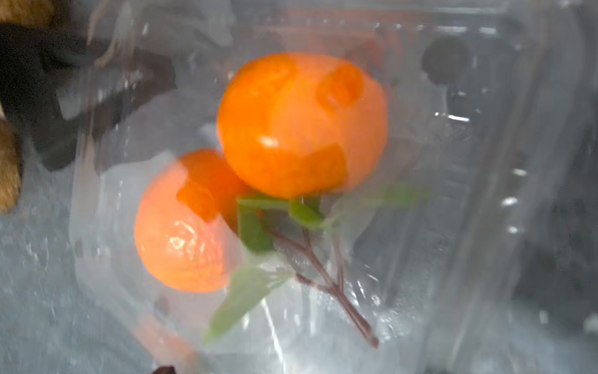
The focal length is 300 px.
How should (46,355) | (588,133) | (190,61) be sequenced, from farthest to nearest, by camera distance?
(46,355) > (190,61) > (588,133)

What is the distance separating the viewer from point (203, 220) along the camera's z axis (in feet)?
0.448

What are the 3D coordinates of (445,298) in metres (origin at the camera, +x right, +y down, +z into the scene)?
(0.068, 0.049, 0.134)

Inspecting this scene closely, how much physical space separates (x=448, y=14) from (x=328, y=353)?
0.547ft

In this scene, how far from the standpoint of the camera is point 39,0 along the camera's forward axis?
0.259 meters

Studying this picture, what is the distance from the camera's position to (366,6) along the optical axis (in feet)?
0.535

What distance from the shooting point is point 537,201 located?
12.4 centimetres

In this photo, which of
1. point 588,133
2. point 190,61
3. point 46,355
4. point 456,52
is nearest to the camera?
point 588,133

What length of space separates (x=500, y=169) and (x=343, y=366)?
4.56 inches

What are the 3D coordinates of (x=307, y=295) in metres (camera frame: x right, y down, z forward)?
(0.005, 0.056, 0.161)

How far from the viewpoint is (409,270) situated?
142mm

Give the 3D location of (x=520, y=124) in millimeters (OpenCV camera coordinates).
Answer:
(96, -25, 130)

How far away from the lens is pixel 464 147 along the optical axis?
0.453ft

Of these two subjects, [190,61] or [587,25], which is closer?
[587,25]

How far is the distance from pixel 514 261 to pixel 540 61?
0.080 metres

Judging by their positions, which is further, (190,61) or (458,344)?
(190,61)

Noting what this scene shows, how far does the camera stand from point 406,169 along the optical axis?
0.483 feet

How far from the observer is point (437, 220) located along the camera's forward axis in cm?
13.9

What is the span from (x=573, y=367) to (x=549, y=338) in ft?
0.041

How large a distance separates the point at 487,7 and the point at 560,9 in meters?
0.028

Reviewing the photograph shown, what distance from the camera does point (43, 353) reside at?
249 mm

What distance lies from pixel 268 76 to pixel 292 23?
0.075 m
